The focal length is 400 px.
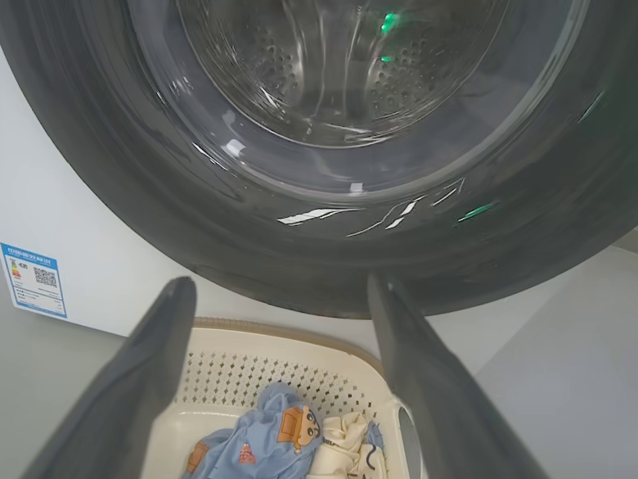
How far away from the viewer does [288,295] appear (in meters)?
0.380

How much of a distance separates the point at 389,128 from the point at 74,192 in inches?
12.06

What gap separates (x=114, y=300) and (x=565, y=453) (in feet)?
2.274

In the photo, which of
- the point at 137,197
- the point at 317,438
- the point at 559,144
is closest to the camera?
the point at 559,144

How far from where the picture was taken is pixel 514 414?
651 mm

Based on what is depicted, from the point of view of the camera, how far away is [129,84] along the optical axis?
30.2cm

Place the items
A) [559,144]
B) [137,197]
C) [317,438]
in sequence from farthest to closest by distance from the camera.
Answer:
[317,438] > [137,197] > [559,144]

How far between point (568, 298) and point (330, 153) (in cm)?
85.3

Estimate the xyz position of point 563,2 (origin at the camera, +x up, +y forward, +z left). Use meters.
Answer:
(0.152, 0.261, -0.157)

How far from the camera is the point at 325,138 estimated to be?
368 millimetres

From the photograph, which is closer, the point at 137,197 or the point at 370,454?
the point at 137,197

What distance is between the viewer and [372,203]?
0.352m

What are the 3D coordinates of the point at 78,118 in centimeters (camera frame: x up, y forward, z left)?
(9.5, 30.2, 18.8)

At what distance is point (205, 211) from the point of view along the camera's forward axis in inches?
13.91

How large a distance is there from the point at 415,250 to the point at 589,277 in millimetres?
972

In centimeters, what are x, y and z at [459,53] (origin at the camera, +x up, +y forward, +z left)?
(14.2, 31.3, -10.8)

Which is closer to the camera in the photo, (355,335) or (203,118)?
(203,118)

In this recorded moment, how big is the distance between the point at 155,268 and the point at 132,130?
16.8cm

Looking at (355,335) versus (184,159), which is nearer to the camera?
(184,159)

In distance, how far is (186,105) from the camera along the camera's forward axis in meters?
0.334

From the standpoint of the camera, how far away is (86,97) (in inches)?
11.62

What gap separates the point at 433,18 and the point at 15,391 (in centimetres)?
56.9

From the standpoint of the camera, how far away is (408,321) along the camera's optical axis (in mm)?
87
